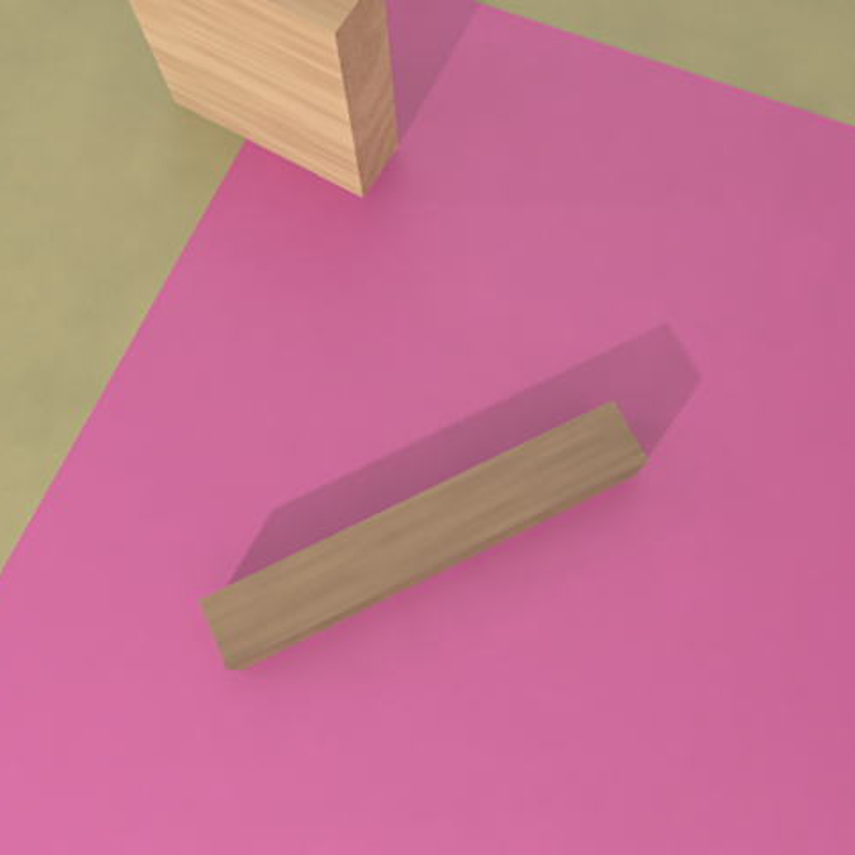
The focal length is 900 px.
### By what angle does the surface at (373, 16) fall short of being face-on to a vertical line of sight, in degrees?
90

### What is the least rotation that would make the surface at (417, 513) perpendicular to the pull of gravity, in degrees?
0

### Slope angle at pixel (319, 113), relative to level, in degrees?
90

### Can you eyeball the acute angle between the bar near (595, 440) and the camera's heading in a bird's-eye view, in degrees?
69

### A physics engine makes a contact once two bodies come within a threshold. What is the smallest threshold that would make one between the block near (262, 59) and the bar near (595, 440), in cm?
11.7

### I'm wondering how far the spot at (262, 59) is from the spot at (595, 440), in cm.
16.3

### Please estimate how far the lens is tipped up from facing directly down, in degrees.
18

